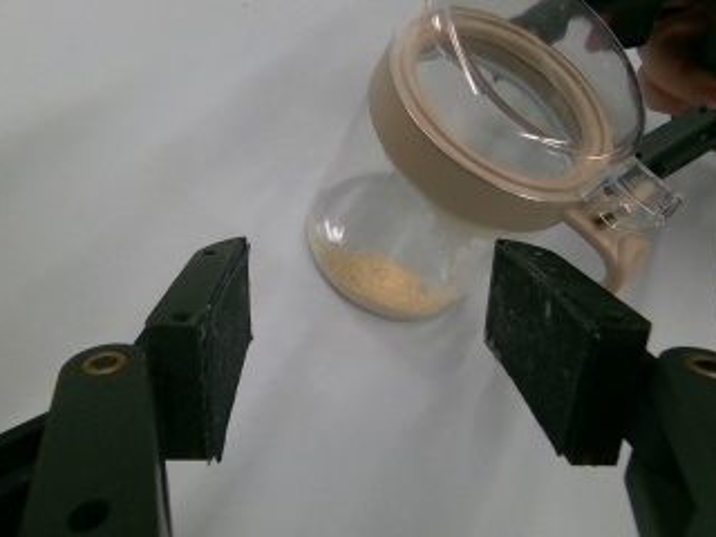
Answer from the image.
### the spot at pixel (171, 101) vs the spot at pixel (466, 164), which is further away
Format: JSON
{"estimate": "spot at pixel (171, 101)"}

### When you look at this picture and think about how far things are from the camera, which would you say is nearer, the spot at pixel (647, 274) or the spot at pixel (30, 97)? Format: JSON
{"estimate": "spot at pixel (30, 97)"}

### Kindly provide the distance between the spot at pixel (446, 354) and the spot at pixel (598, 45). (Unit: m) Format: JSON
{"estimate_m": 0.131}

